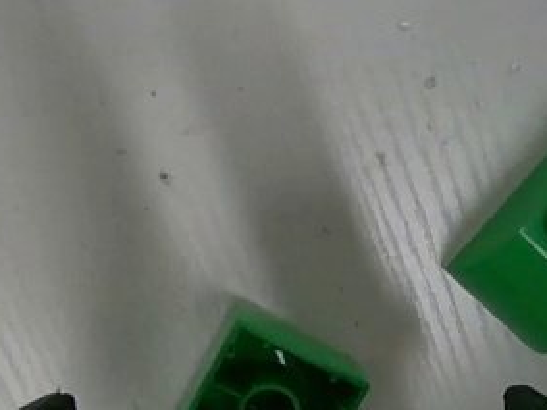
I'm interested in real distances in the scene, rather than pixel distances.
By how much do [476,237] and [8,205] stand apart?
105 mm

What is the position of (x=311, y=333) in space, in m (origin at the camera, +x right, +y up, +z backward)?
(0.009, -0.030, -0.176)

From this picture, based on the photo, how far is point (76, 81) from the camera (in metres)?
0.17

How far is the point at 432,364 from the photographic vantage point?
7.06 inches

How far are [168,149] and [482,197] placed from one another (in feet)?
0.24

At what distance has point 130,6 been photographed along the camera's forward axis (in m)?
0.17

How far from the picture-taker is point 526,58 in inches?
6.83

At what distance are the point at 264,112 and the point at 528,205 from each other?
0.06m

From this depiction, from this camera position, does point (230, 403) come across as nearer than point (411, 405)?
Yes

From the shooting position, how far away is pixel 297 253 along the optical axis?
17.5 centimetres

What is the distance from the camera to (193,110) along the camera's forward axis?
17.1 centimetres

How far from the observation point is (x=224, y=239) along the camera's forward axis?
0.570ft

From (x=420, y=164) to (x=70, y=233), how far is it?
8.0cm

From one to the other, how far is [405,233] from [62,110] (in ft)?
0.26

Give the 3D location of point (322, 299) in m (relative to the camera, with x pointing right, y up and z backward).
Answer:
(0.011, -0.022, -0.176)

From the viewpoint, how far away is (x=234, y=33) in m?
0.17

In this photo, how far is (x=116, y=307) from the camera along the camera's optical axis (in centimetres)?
17.4

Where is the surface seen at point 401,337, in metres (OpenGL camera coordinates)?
(0.031, -0.032, -0.178)

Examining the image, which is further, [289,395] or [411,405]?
[411,405]
